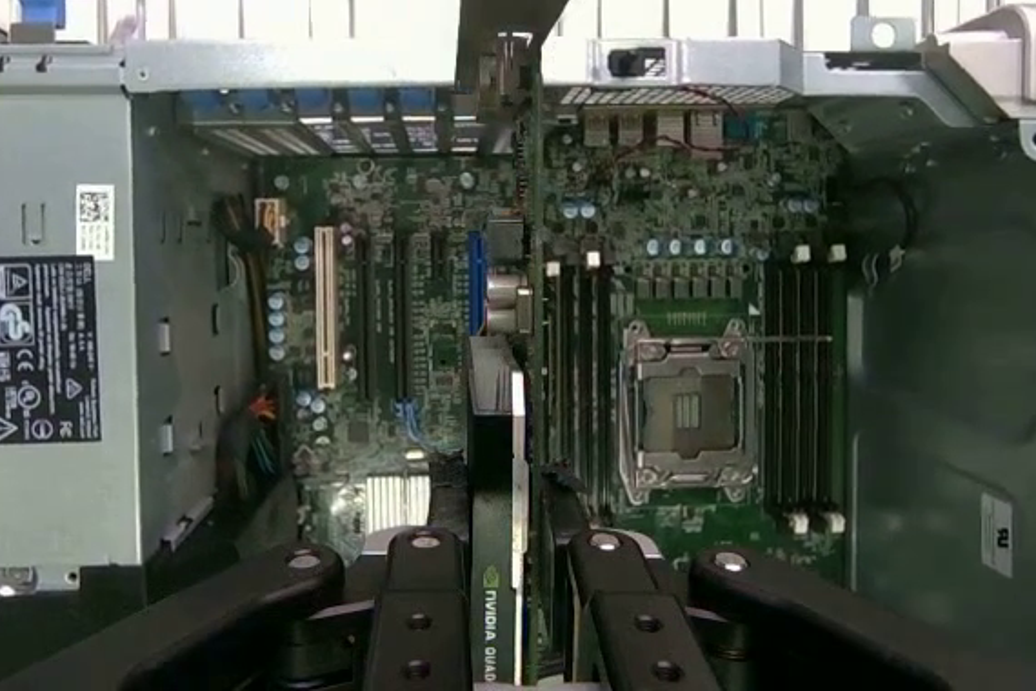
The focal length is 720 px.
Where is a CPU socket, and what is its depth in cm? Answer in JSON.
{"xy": [684, 390], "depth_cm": 39.6}
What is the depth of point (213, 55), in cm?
24.0
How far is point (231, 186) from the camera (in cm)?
35.3
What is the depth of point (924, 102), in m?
0.27
